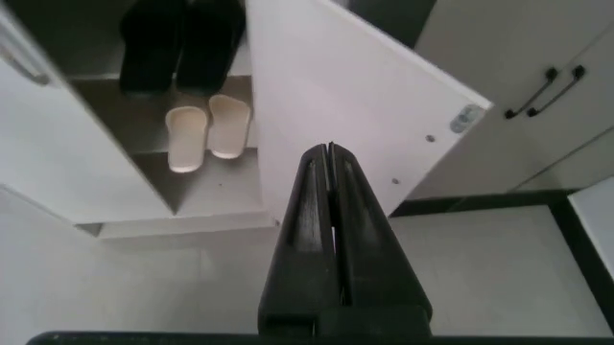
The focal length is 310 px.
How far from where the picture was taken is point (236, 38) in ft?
1.736

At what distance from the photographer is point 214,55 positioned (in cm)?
52.4

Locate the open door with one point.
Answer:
(355, 105)

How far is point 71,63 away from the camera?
50.9 centimetres

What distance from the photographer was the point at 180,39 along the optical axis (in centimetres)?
52.7

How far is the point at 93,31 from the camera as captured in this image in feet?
1.712
